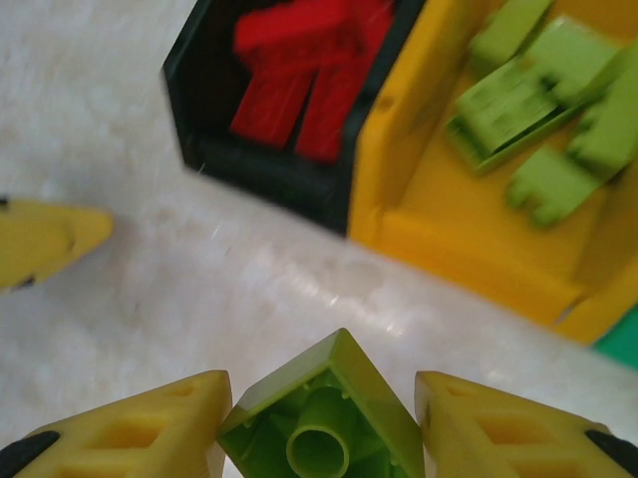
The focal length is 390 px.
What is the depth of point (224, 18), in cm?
22.0
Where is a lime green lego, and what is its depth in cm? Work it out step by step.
Location: (548, 181)
Opposite edges: (526, 162), (574, 210)
Span in pixels = √((574 - 526)² + (210 - 162)²) = 68 px
True span ≈ 3.1 cm
Distance = focal length · true span / span in pixels = 390 · 3.1 / 68 = 17.8 cm
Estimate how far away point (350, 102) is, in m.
0.232
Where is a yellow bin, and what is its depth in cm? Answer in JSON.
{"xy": [422, 209], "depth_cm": 22.8}
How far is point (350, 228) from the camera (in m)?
0.202
